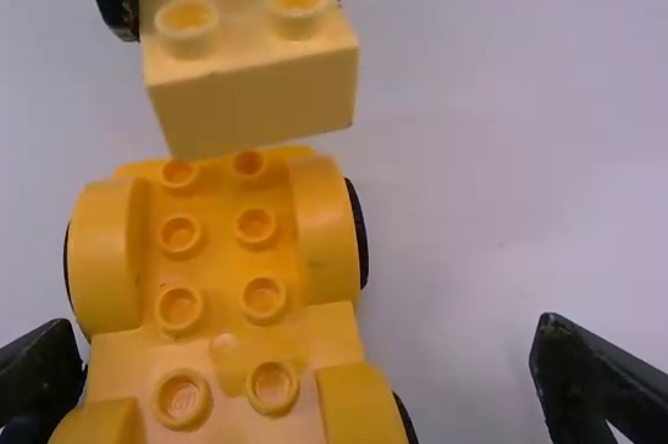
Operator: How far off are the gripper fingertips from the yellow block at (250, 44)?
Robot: I estimate 5.9 cm.
